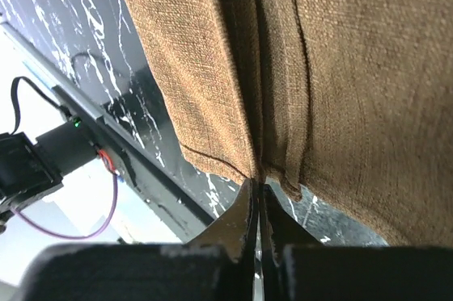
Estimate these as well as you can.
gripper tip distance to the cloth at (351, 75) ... 3 inches
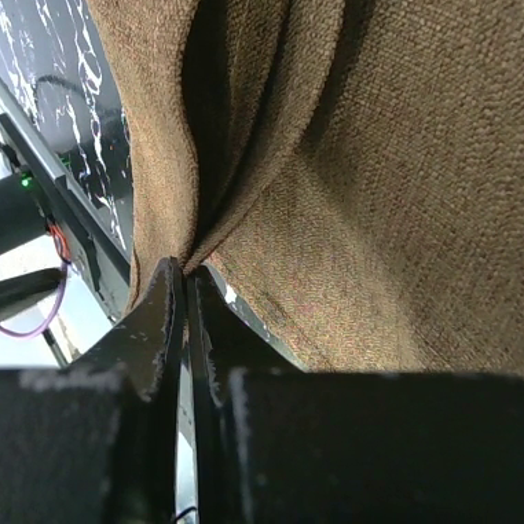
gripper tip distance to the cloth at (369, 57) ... 3 inches
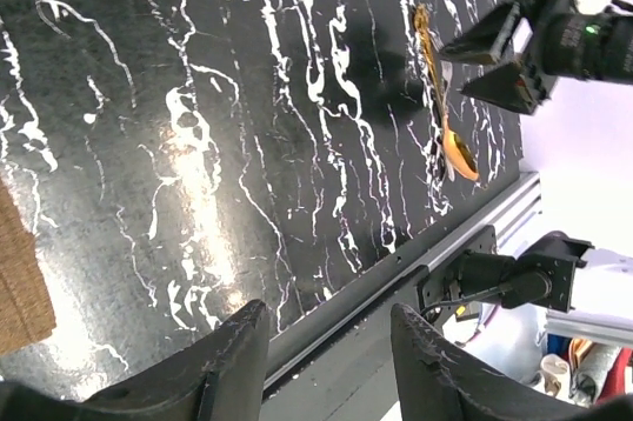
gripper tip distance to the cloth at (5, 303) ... 6 inches
